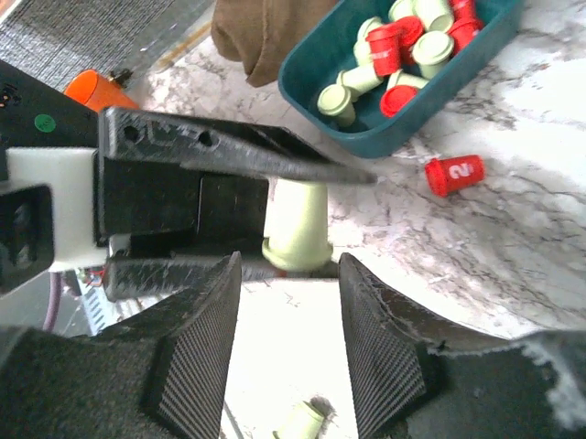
Query: Length of the straight line joining point [154, 237] and the basket at [403, 137]?
Result: 25.8 centimetres
Query: Check whether the distance from the camera to the basket at [403, 137] exceeds 10 centimetres. (Y/N)
Result: Y
Query: how far point [523, 403] from point [516, 149]
Result: 34.2 centimetres
Query: Identify the one closer to the camera: point [489, 26] or point [488, 91].
Result: Point [489, 26]
Query: How far back from the lens is point [238, 194]?
Result: 21.2 centimetres
Query: How far back from the lens is point [523, 403]?
Result: 3.9 centimetres
